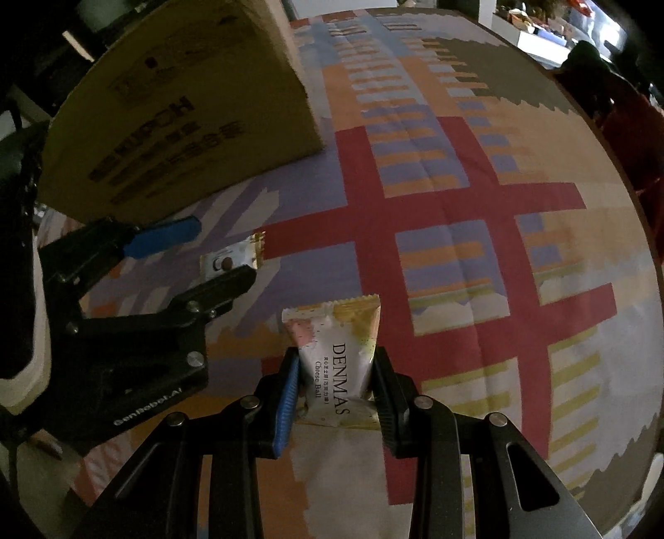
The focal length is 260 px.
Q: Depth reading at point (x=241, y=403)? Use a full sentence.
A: The range from the camera to point (x=241, y=403) is 75 millimeters.
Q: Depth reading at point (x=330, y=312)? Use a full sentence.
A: The range from the camera to point (x=330, y=312) is 127 millimeters.
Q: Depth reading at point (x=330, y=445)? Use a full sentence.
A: The range from the camera to point (x=330, y=445) is 130 millimeters.
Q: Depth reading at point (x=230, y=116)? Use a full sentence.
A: The range from the camera to point (x=230, y=116) is 118 millimeters.
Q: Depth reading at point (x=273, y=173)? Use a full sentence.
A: The range from the camera to point (x=273, y=173) is 181 millimeters.
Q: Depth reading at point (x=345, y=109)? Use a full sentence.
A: The range from the camera to point (x=345, y=109) is 186 millimeters.
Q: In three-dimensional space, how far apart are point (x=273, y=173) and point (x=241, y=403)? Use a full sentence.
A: The vector from point (x=273, y=173) to point (x=241, y=403) has a length of 165 millimeters.
